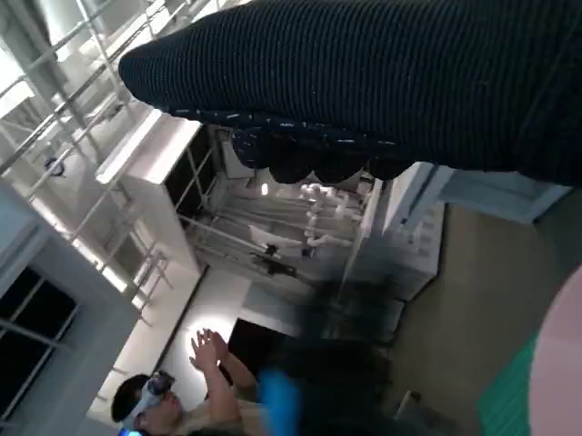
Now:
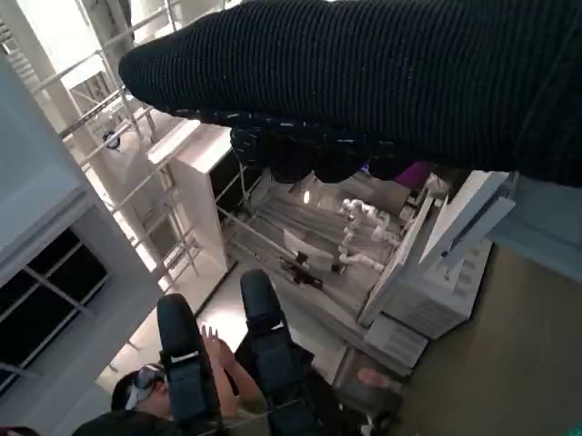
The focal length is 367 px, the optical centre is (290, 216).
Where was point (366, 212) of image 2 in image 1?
[325, 193]
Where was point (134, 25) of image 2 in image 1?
[54, 45]
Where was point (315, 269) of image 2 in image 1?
[286, 257]
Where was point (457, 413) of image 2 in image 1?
[440, 363]
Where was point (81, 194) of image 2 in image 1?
[35, 229]
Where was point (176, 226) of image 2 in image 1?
[140, 242]
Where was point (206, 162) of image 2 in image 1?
[159, 172]
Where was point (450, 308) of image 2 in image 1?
[418, 269]
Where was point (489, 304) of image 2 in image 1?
[452, 258]
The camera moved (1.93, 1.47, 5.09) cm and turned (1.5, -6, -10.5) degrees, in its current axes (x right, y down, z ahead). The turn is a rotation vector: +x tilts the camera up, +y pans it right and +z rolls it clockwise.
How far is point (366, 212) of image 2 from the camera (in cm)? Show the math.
In image 1: (325, 193)
Lens distortion: small
With the camera's turn undone = (325, 193) rotated by (-1.5, 6, 10.5) degrees = (367, 213)
Parallax in x = 367 - 366 = 1 px, too small to triangulate
Depth: about 384.2 cm
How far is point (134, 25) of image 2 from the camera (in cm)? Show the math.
In image 1: (54, 45)
Lens distortion: small
With the camera's turn undone = (54, 45) rotated by (-1.5, 6, 10.5) degrees = (138, 31)
Parallax in y = 31 - 25 = 6 px, too small to triangulate
Depth: about 239.4 cm
